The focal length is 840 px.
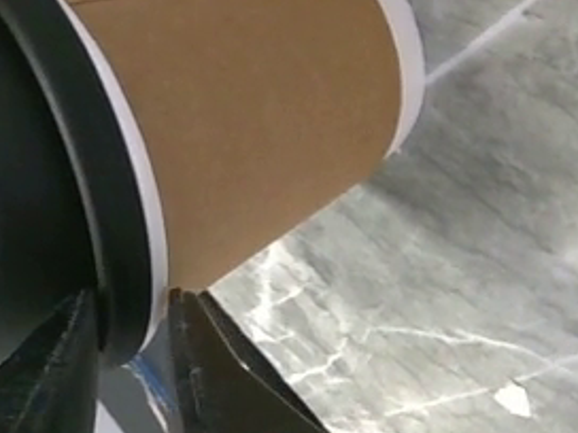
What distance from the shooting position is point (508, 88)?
0.189 meters

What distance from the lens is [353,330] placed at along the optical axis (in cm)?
25.5

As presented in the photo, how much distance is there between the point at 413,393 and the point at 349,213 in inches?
2.18

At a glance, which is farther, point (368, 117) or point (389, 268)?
point (389, 268)

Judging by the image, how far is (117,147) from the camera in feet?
0.440

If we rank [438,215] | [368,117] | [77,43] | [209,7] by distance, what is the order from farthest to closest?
[438,215] → [368,117] → [209,7] → [77,43]

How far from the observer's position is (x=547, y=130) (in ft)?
0.611

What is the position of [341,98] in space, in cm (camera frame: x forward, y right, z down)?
(17.6, 1.0, -2.4)

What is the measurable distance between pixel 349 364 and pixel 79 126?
0.153 m

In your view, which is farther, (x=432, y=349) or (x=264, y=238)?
(x=432, y=349)

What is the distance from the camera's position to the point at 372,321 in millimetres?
247

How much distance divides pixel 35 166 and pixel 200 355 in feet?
0.159

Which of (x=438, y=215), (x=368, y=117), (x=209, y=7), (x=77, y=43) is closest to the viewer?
(x=77, y=43)

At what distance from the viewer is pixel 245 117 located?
0.508ft

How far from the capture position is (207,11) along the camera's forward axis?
6.17 inches

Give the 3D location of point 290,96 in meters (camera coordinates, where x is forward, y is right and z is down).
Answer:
(0.164, 0.000, -0.023)

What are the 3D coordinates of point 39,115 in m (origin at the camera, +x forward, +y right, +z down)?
(0.135, -0.042, -0.017)

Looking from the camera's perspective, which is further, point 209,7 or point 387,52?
point 387,52

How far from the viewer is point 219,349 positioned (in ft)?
0.363

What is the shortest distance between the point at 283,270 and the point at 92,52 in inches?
5.69

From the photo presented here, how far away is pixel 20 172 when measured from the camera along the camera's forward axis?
0.436 ft

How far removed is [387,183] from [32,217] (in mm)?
112

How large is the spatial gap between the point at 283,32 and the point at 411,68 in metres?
0.041
